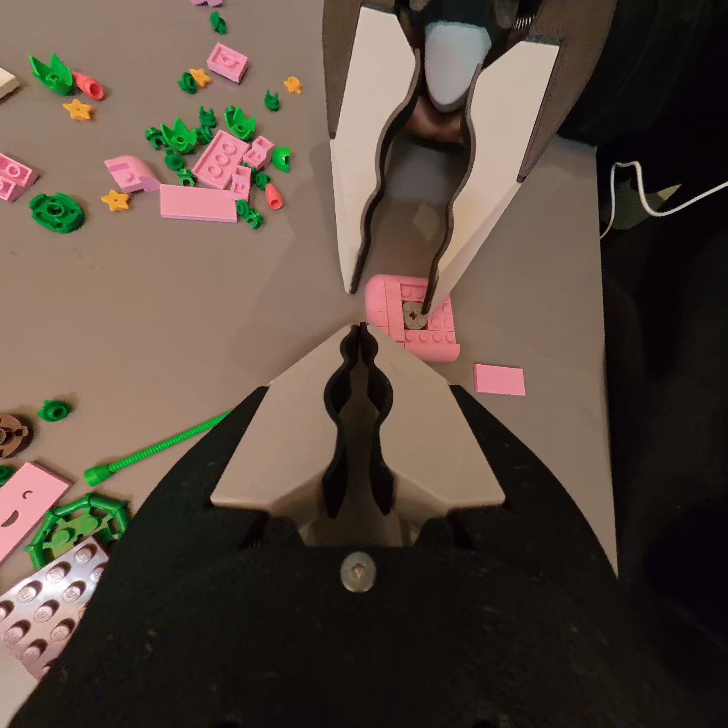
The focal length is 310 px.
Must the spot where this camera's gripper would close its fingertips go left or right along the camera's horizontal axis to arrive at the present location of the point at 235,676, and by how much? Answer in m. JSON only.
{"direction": "left", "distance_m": 0.017}

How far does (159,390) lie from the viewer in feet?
0.412

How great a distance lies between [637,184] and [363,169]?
26.6 cm

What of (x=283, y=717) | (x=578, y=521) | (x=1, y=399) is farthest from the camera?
(x=1, y=399)

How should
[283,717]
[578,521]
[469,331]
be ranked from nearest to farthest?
[283,717], [578,521], [469,331]

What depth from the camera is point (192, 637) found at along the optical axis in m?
0.043

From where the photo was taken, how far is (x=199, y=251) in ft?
0.469

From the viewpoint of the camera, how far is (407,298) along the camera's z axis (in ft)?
0.536

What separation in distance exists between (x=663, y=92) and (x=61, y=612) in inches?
16.37

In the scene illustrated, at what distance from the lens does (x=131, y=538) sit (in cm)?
5.9

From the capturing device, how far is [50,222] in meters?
0.125

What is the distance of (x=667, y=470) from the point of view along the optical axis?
0.167 m

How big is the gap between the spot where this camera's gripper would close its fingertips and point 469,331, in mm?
67

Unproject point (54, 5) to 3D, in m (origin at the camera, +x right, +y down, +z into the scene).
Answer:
(-0.150, -0.174, 0.148)

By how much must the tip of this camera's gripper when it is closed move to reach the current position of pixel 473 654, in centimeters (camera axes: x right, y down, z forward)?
(1.5, 5.4, -11.1)

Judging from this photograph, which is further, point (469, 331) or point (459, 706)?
point (469, 331)

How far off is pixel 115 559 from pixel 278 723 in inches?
1.65

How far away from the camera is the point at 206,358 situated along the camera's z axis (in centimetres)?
13.3

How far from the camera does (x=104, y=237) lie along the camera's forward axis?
0.132m

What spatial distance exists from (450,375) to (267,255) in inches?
4.50

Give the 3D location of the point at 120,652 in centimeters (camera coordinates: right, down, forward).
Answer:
(-3.3, 4.0, 4.2)

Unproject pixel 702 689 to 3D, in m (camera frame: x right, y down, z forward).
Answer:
(0.169, 0.163, 0.153)

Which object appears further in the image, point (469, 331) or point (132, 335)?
point (469, 331)

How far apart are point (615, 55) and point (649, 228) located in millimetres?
112

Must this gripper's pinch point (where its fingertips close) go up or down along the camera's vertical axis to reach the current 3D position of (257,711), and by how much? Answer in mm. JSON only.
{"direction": "down", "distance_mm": 57}

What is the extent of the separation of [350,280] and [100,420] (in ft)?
0.389

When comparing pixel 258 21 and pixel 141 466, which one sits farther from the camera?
pixel 258 21
